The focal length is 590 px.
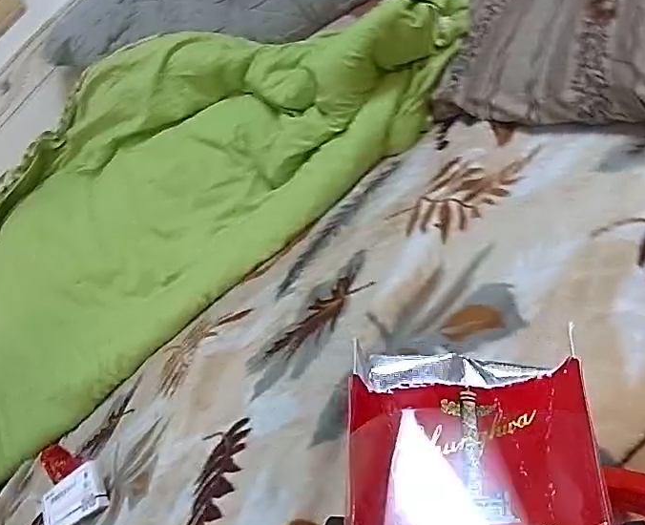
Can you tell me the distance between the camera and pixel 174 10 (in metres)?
0.982

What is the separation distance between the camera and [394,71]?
2.499 feet

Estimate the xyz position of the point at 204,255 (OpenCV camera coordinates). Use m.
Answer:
(-0.165, -0.014, 0.809)

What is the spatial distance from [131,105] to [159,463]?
66.4cm

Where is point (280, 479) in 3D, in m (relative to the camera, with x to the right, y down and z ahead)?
(-0.032, 0.137, 0.361)

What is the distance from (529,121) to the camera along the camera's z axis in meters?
0.560

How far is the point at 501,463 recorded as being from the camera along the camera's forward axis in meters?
0.106

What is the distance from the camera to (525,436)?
0.109 metres

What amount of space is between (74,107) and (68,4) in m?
0.243

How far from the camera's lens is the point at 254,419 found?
45.1 cm

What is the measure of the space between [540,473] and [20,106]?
1.291 meters

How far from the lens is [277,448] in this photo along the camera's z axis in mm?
393

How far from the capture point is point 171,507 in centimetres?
43.5

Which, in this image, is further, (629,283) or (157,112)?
(157,112)

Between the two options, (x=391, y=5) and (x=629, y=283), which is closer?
(x=629, y=283)

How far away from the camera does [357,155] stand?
765 mm

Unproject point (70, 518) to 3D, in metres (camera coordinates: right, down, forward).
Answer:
(-0.290, 0.251, 0.550)

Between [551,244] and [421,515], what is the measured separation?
298 millimetres

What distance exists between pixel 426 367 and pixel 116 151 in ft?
3.219

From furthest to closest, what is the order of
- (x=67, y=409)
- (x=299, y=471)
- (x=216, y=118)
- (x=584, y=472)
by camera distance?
(x=216, y=118), (x=67, y=409), (x=299, y=471), (x=584, y=472)

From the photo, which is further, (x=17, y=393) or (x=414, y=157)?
(x=17, y=393)

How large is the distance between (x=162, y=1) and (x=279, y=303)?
2.252ft

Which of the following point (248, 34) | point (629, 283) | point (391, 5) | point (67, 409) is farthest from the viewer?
point (248, 34)
